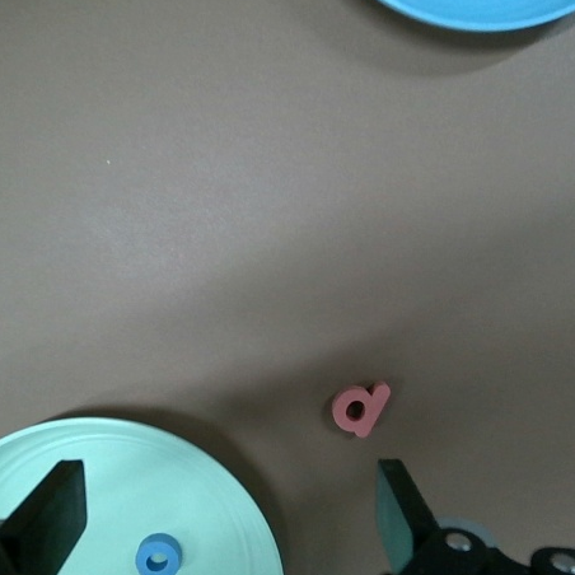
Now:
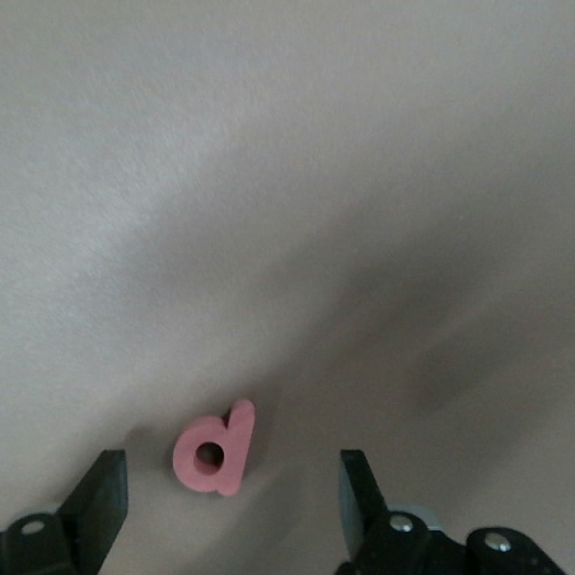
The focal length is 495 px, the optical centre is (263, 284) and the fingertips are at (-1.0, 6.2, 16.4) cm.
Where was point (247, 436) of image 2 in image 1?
[382, 404]
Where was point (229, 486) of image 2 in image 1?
[363, 431]
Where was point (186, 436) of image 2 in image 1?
[345, 394]
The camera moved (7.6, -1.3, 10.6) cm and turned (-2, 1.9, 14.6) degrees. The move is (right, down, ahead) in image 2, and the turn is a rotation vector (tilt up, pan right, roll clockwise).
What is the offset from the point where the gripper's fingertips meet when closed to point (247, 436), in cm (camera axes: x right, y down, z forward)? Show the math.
In image 1: (382, 404)
Lens distortion: small
Corrected for the turn = (382, 404) rotated by (2, -1.9, -14.6) degrees = (388, 354)
Shift in x = 388 - 247 = 141 px
Pixels from centre = 388 - 263 = 125 px
Depth = (focal length * move right - pixels from centre * move ahead) / shift = (495 * 7.6 - 125 * 10.6) / 141 = (3762 - 1325) / 141 = 2437 / 141 = 17.3 cm
Right of the camera = (x - centre x) * depth / focal length = (247 - 263) * 17.3 / 495 = -0.6 cm
Down from the camera = (y - centre y) * depth / focal length = (436 - 284) * 17.3 / 495 = 5.3 cm
Offset = (right, down, depth) - fingertips = (-0.6, 5.3, 17.3) - (-1.0, 6.2, 16.4) = (0.4, -0.9, 0.9) cm
Between the fingers? maybe
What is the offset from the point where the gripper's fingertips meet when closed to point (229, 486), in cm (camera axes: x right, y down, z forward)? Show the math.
In image 1: (363, 431)
Lens distortion: small
Corrected for the turn = (363, 431) rotated by (2, -1.9, -14.6) degrees = (376, 384)
Shift in x = 376 - 229 = 147 px
Pixels from centre = 376 - 263 = 113 px
Depth = (focal length * move right - pixels from centre * move ahead) / shift = (495 * 7.6 - 113 * 10.6) / 147 = (3762 - 1197.8) / 147 = 2564.2 / 147 = 17.4 cm
Right of the camera = (x - centre x) * depth / focal length = (229 - 263) * 17.4 / 495 = -1.2 cm
Down from the camera = (y - centre y) * depth / focal length = (486 - 284) * 17.4 / 495 = 7.1 cm
Offset = (right, down, depth) - fingertips = (-1.2, 7.1, 17.4) - (-1.0, 6.2, 16.4) = (-0.2, 0.9, 1.0) cm
Between the fingers? maybe
